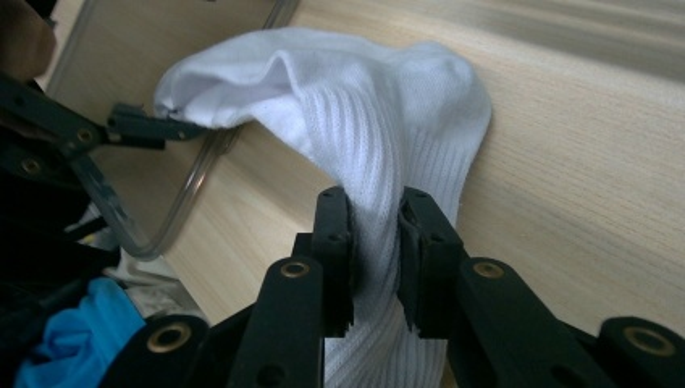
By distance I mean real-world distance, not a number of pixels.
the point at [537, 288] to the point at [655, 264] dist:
34 millimeters
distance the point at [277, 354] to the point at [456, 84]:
108 millimeters
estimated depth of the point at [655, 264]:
107 millimeters
